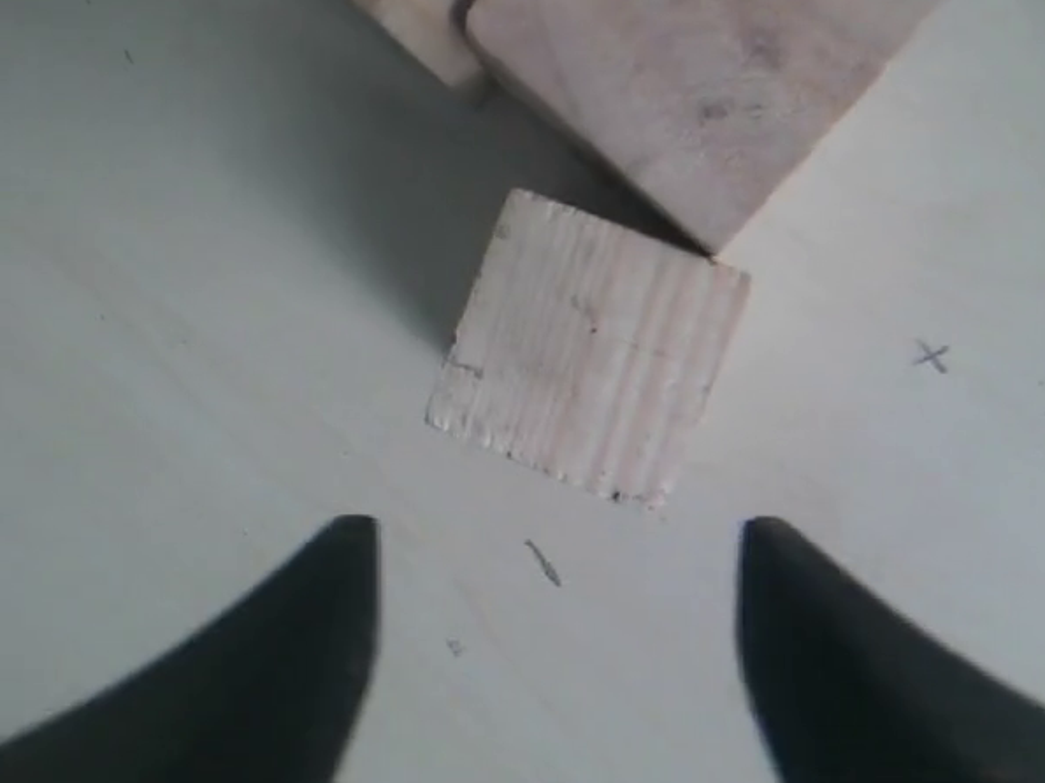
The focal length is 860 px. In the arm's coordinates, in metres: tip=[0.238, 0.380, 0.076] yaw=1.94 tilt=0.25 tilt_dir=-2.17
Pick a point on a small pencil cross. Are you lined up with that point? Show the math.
Small pencil cross: pixel (931, 357)
Going straight down, the gripper lands at: (595, 485)
Gap right in the image ≈ 0.073 m
Gap up in the image ≈ 0.019 m
Image right, in the arm's axes = (cos(yaw), sin(yaw)) = (cos(1.94), sin(1.94)) = (-0.361, 0.933)
Image up, in the arm's axes = (-sin(yaw), cos(yaw)) = (-0.933, -0.361)
Move = gap right × image right + gap up × image up = 0.073 × (-0.361, 0.933) + 0.019 × (-0.933, -0.361) = (-0.044, 0.061) m
New position = tip + move = (0.238, 0.380) + (-0.044, 0.061) = (0.194, 0.441) m
Distance to move = √((-0.044)² + 0.061²) = 0.075 m
Lined up (within 0.02 m)? 0.075 ≥ 0.02, so no
